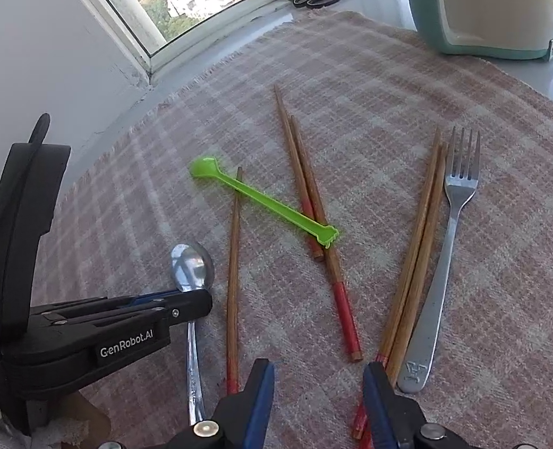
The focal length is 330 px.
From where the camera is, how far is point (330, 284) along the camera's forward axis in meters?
0.197

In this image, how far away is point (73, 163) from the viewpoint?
0.508 metres

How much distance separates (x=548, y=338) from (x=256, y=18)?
61.9 centimetres

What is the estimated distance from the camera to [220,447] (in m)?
0.067

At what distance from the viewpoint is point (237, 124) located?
32.6cm

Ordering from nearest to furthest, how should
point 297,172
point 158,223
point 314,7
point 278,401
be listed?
point 278,401, point 297,172, point 158,223, point 314,7

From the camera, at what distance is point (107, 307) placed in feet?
0.598

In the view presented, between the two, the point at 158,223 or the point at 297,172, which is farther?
the point at 158,223

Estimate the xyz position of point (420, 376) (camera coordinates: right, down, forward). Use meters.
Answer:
(0.075, 0.078, 0.146)

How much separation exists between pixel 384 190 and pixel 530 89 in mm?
191

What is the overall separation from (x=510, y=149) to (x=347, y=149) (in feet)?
0.422

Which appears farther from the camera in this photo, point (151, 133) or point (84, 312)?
point (151, 133)

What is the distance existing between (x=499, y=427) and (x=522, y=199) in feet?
0.477

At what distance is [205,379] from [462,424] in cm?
16.0

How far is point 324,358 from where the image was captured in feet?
0.568

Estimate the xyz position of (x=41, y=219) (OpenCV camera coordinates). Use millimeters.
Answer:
(-105, -8, 119)

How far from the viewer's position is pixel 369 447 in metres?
0.132

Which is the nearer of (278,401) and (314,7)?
(278,401)

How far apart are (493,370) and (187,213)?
0.259m

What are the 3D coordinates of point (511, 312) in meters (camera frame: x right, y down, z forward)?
(0.131, 0.044, 0.143)

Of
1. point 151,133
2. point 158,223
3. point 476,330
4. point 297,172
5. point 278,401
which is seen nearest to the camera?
point 476,330

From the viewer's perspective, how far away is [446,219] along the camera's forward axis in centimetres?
18.8

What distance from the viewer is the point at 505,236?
0.166 meters
